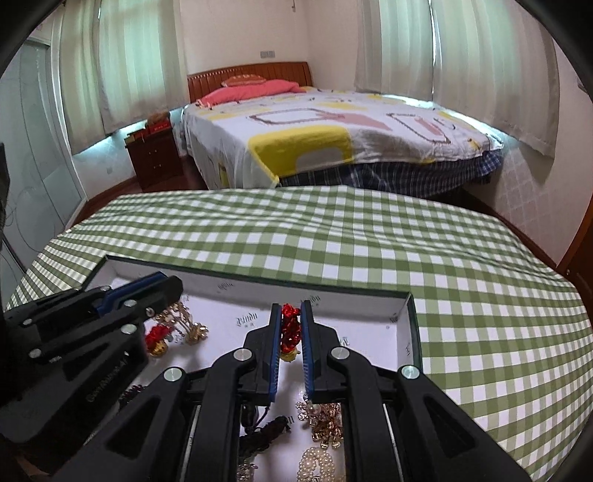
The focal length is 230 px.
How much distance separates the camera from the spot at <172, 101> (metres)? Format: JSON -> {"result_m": 1.574}
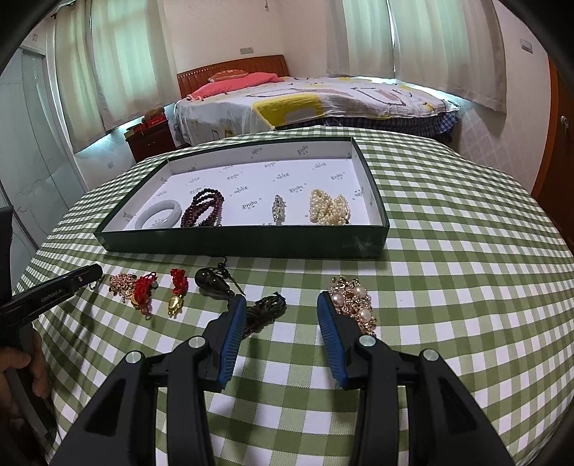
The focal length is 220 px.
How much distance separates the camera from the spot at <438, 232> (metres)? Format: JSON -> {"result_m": 0.180}
